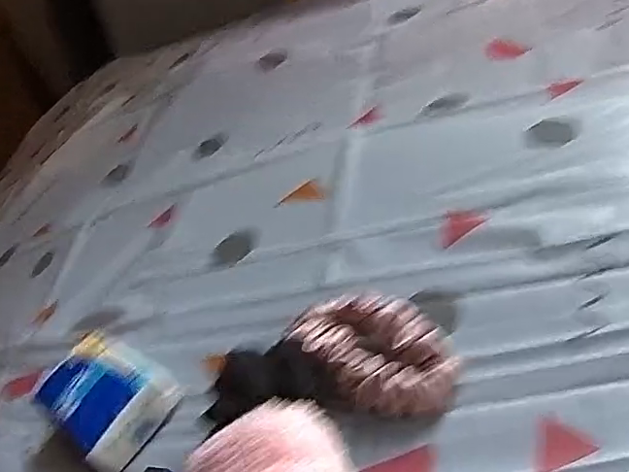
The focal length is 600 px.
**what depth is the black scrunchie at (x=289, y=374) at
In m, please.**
Roughly 0.224 m.

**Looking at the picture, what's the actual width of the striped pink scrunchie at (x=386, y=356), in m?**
Roughly 0.050 m.

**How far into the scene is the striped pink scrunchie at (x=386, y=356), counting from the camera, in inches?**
Roughly 9.7 in.

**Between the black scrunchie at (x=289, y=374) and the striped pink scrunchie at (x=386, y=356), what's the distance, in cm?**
Roughly 4.3 cm.

